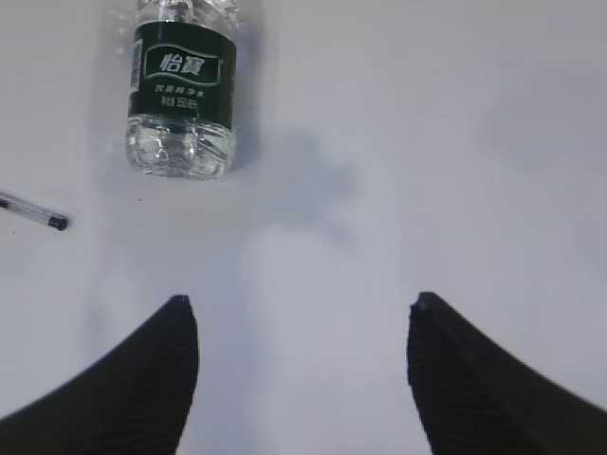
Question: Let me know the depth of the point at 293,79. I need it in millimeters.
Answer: About 323 mm

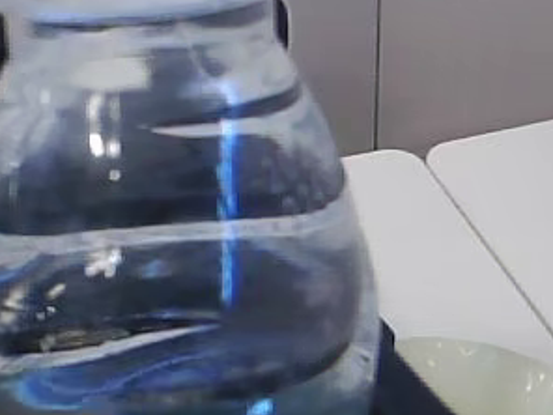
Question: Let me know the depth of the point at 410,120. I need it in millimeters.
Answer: About 1661 mm

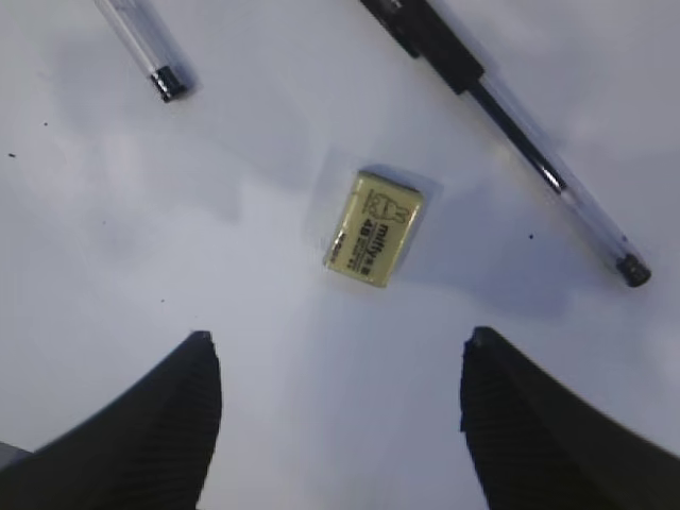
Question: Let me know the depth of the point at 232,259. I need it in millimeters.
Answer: About 182 mm

